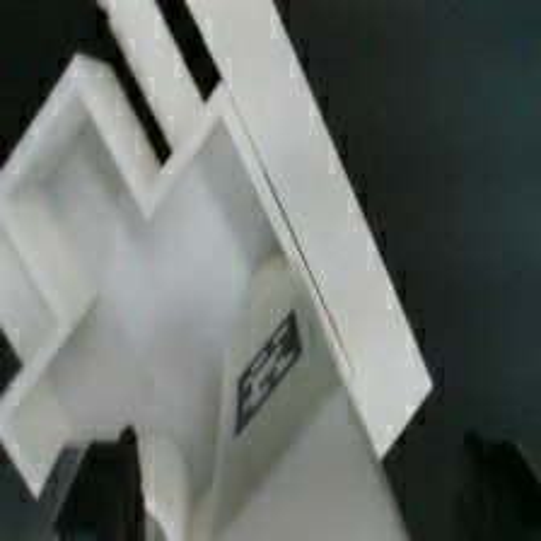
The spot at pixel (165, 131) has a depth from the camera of 5.5in.
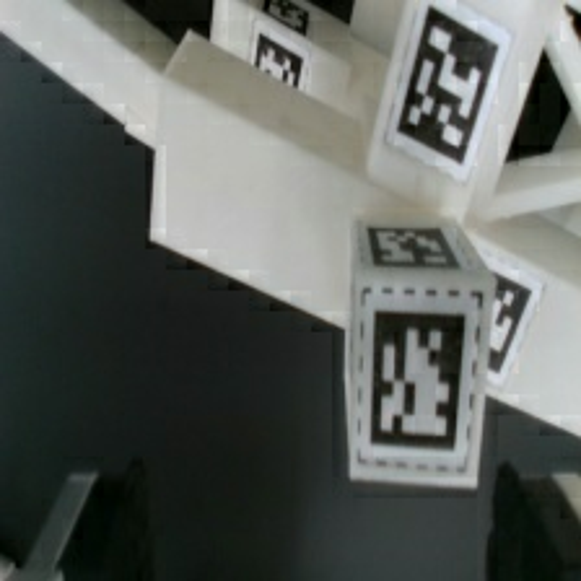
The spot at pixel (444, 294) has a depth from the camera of 3.7in.
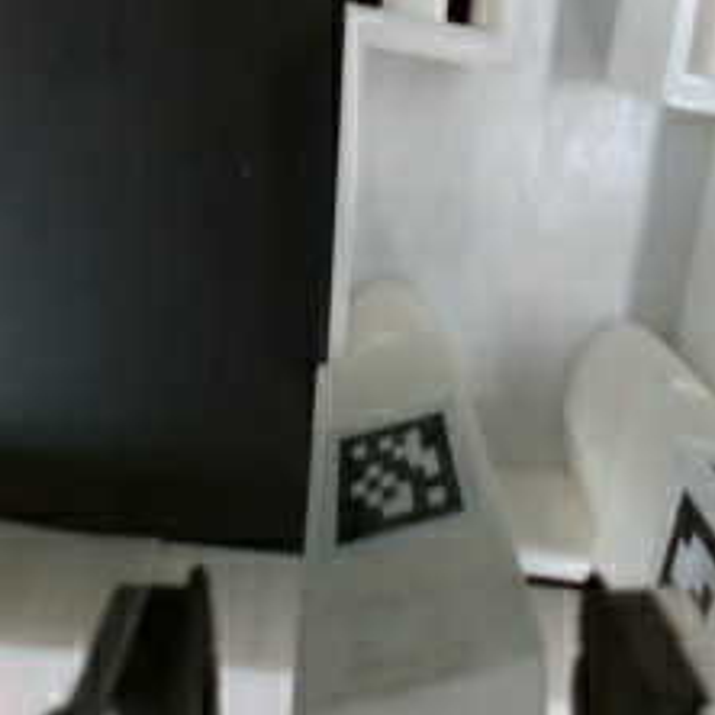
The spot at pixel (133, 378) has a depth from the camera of 5.9in.
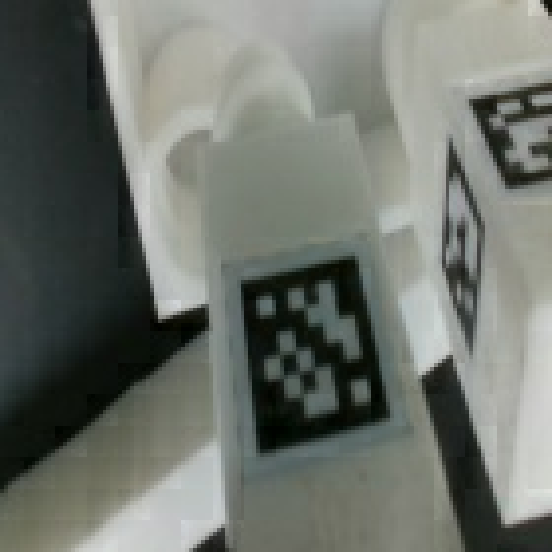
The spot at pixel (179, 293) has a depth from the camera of 6.5in.
